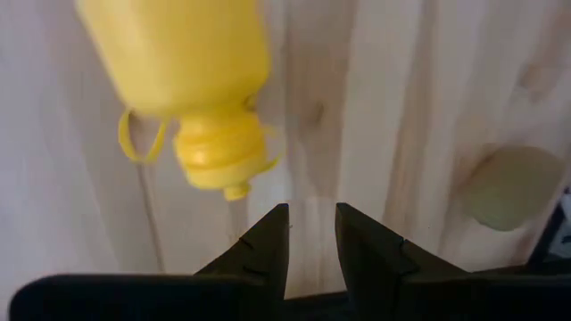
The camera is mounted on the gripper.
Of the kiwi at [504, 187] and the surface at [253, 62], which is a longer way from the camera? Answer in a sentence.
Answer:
The kiwi at [504, 187] lies farther out.
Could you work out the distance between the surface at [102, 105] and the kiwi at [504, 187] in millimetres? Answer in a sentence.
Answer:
That's roughly 285 millimeters.
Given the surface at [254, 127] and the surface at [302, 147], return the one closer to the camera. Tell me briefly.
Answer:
Closer: the surface at [254, 127]
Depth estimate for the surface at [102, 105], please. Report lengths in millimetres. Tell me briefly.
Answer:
Estimated at 173 millimeters.
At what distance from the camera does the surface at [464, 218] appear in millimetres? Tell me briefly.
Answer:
268 millimeters, roughly.
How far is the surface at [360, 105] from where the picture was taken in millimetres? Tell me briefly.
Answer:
Estimated at 203 millimeters.
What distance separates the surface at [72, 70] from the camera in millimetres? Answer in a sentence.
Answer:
I'd estimate 163 millimeters.
